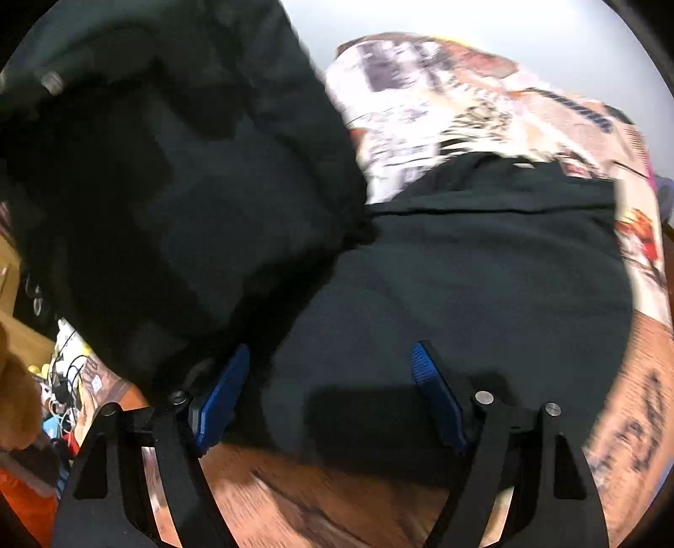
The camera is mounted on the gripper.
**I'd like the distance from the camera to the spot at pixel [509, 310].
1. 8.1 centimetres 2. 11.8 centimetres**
2.

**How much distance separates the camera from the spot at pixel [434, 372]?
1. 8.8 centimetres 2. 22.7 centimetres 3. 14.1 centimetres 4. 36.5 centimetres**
1.

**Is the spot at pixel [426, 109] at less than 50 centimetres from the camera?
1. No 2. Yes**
2.

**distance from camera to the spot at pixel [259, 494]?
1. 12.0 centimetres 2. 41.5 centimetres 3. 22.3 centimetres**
1.

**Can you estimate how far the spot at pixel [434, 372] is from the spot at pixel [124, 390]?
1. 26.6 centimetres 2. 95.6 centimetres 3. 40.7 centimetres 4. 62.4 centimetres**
3.

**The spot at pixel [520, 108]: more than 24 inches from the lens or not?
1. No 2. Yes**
1.

